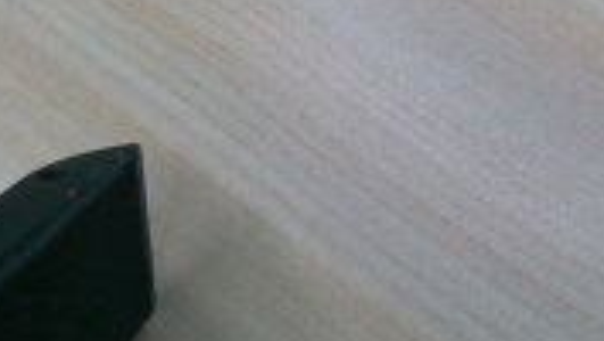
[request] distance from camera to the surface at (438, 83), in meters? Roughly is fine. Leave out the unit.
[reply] 0.11
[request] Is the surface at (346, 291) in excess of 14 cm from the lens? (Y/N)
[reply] N
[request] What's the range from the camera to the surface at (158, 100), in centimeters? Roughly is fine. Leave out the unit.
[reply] 12
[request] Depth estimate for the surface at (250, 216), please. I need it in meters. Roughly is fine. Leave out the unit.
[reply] 0.11
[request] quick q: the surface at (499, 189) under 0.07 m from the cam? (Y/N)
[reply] N
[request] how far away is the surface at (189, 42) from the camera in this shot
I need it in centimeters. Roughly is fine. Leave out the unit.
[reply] 12
